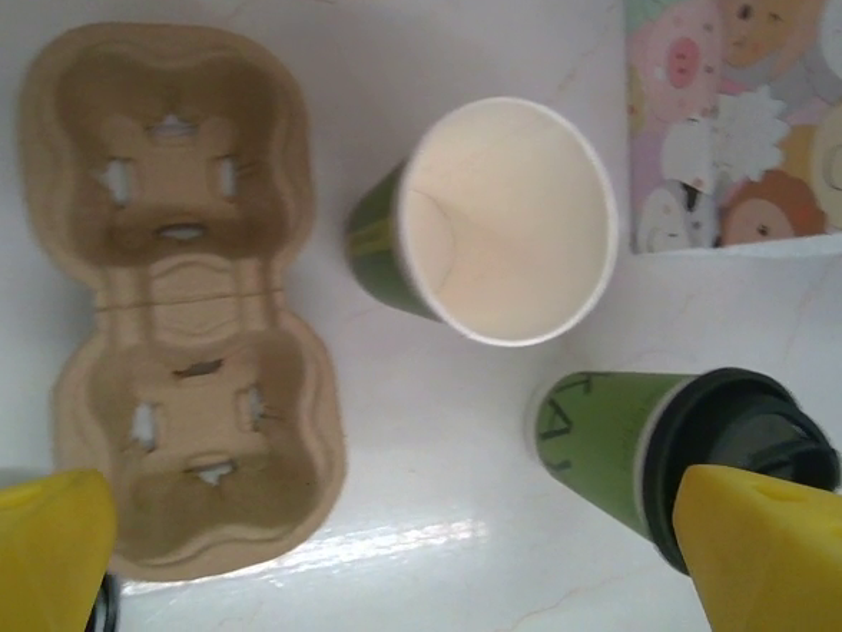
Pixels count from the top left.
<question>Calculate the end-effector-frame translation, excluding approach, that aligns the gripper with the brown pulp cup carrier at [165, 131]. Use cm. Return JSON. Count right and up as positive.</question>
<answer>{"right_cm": -10.2, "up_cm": 2.6}</answer>
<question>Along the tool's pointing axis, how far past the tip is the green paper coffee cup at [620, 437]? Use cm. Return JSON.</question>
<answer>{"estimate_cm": 12.2}</answer>
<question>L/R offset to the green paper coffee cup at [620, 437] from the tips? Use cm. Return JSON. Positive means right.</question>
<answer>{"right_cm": 10.0}</answer>
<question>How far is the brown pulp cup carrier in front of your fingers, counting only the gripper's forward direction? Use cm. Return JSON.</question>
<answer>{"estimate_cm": 18.9}</answer>
